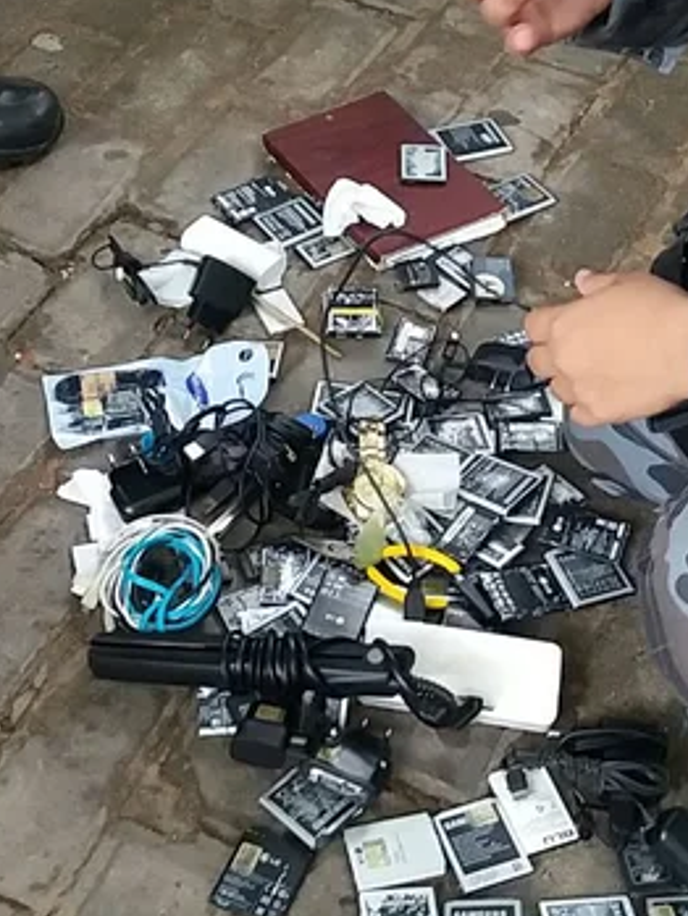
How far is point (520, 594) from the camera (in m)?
1.804
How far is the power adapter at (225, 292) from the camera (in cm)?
208.6
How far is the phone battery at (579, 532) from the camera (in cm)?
186.3
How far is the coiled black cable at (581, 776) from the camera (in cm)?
164.1
